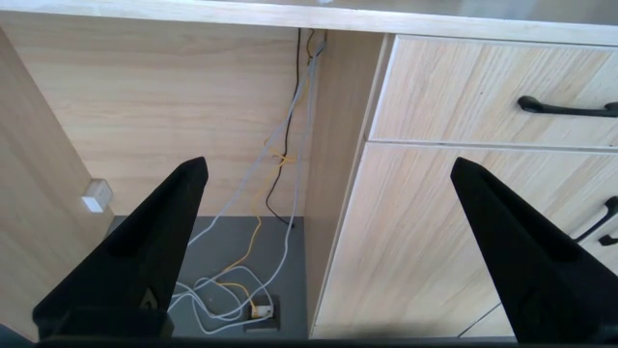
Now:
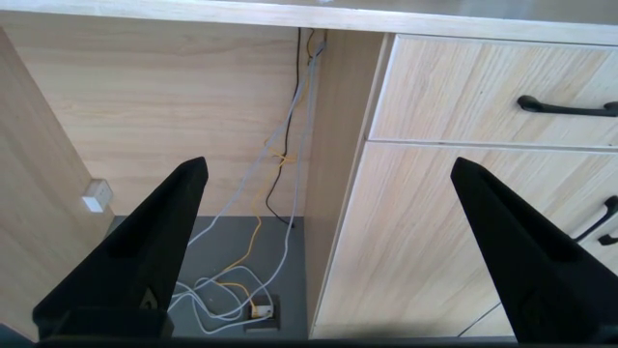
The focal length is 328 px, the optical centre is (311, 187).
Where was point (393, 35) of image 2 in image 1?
[393, 35]
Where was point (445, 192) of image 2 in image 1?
[445, 193]
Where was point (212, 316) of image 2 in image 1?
[212, 316]
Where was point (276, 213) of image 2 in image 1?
[276, 213]
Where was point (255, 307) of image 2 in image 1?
[255, 308]
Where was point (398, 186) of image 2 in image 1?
[398, 186]
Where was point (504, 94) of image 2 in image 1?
[504, 94]
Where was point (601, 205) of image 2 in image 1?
[601, 206]
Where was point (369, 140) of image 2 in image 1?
[369, 141]
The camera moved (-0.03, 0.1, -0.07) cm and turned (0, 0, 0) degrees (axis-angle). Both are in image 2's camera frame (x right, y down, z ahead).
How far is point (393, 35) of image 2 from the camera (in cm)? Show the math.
Same point in image 1: (393, 35)
Lens distortion: small
Corrected for the turn = (393, 35) rotated by (0, 0, 0) degrees = (393, 35)
Shift in x = 393 - 393 = 0 px, too small to triangulate
Depth by eye ≈ 27.1 cm
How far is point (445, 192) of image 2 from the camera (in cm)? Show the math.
Same point in image 1: (445, 193)
Lens distortion: small
Corrected for the turn = (445, 193) rotated by (0, 0, 0) degrees = (445, 193)
Shift in y = 193 - 192 = 1 px, too small to triangulate
Depth by eye ≈ 42.7 cm
